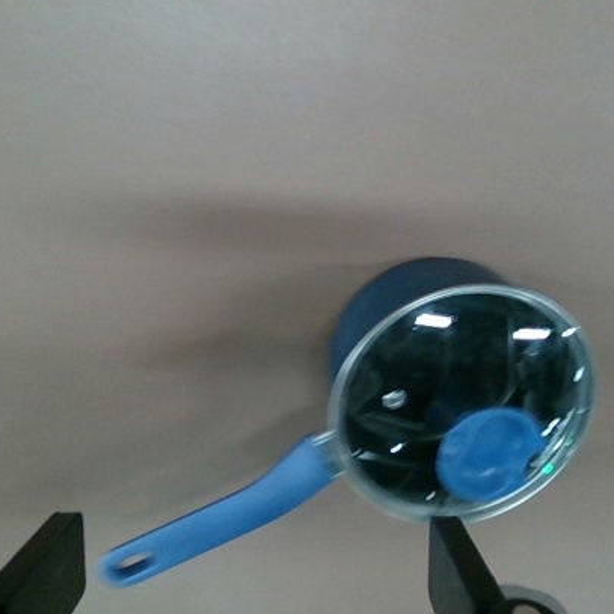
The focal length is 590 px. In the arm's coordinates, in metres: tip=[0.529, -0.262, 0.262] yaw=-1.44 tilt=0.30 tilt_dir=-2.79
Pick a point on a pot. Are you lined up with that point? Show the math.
Pot: at (412, 291)
Where the gripper would land: (254, 253)
Offset right in the image ≈ 0.097 m
Offset up in the image ≈ -0.009 m
Image right, in the arm's axes = (cos(yaw), sin(yaw)) = (cos(-1.44), sin(-1.44)) = (0.130, -0.991)
Image up, in the arm's axes = (-sin(yaw), cos(yaw)) = (0.991, 0.130)
Move = offset right · image right + offset up · image up = 0.097 · (0.130, -0.991) + (-0.009) · (0.991, 0.130) = (0.004, -0.097) m
Goal = tip + move = (0.529, -0.262) + (0.004, -0.097) = (0.533, -0.359) m
Distance to move = √(0.004² + (-0.097)²) = 0.097 m
Lined up (within 0.02 m)? 0.097 ≥ 0.02, so no
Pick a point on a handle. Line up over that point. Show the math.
Handle: at (224, 510)
Where the gripper would land: (254, 253)
Offset right in the image ≈ -0.027 m
Offset up in the image ≈ -0.143 m
Image right, in the arm's axes = (cos(yaw), sin(yaw)) = (cos(-1.44), sin(-1.44)) = (0.130, -0.991)
Image up, in the arm's axes = (-sin(yaw), cos(yaw)) = (0.991, 0.130)
Move = offset right · image right + offset up · image up = -0.027 · (0.130, -0.991) + (-0.143) · (0.991, 0.130) = (-0.145, 0.008) m
Goal = tip + move = (0.529, -0.262) + (-0.145, 0.008) = (0.384, -0.254) m
Distance to move = √((-0.145)² + 0.008²) = 0.145 m
Lined up before the move (within 0.02 m)? 0.145 ≥ 0.02, so no
